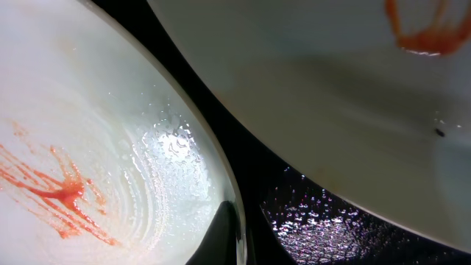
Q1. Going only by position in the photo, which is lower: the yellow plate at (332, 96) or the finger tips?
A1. the finger tips

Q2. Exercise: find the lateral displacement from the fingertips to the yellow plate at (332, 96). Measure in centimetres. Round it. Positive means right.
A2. +3

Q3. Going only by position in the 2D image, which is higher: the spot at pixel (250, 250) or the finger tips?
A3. the finger tips

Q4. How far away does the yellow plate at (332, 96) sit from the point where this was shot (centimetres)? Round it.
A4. 7

